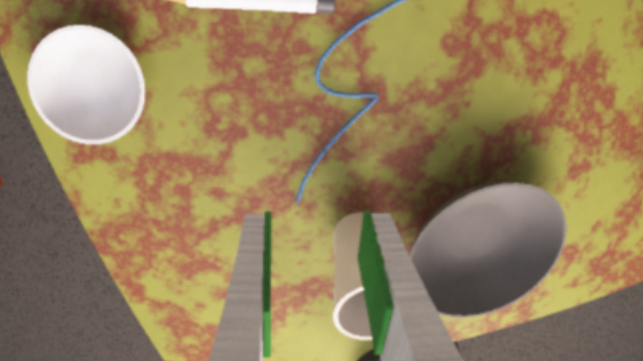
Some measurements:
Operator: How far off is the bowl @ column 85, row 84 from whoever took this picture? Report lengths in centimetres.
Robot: The depth is 36 centimetres.
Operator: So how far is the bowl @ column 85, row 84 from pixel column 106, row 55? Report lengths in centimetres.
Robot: approx 3 centimetres
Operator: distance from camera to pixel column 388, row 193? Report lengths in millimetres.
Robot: I'd say 445 millimetres.
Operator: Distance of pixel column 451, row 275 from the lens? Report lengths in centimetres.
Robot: 49 centimetres.
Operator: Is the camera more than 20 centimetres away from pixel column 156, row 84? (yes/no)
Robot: Yes.
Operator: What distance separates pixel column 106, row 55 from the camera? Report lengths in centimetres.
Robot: The depth is 35 centimetres.
